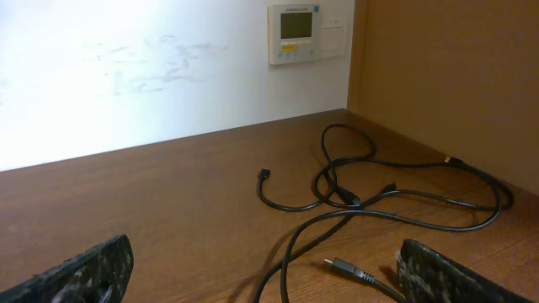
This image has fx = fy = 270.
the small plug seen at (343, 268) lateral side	Right.
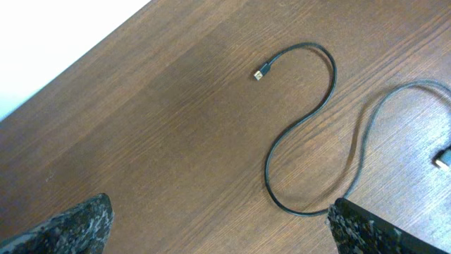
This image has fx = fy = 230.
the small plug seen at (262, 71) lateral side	Right.
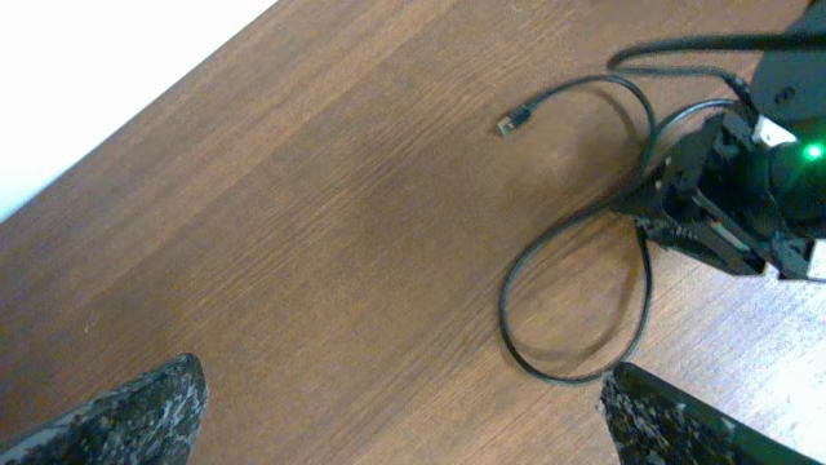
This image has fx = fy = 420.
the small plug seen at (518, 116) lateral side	Right.
